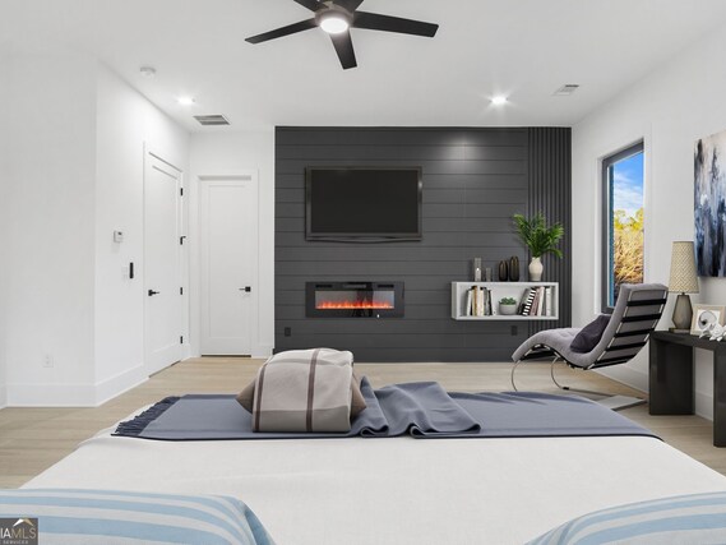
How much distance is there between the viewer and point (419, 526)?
99cm

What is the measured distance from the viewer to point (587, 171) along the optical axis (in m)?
5.89

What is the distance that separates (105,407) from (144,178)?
2.23m

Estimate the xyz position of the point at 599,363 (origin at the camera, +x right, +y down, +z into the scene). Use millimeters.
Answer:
(1780, 683, 4068)

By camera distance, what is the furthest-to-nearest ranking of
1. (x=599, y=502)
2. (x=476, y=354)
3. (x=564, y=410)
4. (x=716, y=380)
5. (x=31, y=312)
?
(x=476, y=354) > (x=31, y=312) > (x=716, y=380) > (x=564, y=410) > (x=599, y=502)

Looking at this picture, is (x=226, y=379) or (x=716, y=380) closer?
(x=716, y=380)

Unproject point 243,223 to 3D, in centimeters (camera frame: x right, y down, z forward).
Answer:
(-147, -60, 664)

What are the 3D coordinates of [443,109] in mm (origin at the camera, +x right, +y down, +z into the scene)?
(844, -1714, 5669)

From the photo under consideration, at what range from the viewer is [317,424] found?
1554 mm

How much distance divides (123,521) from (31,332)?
420 cm

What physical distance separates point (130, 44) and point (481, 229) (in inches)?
160

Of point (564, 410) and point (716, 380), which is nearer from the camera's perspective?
point (564, 410)

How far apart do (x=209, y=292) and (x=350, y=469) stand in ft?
18.7

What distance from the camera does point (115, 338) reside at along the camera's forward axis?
456cm

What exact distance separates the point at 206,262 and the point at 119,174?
2134 millimetres

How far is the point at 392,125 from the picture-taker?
20.7 ft

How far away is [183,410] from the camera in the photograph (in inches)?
69.9

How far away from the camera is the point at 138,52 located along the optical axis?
422cm

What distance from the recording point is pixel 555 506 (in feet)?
3.50

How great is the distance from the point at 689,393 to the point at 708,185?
4.97 feet

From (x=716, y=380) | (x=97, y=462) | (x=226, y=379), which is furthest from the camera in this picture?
(x=226, y=379)

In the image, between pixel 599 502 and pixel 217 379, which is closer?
pixel 599 502

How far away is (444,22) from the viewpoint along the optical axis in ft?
12.1
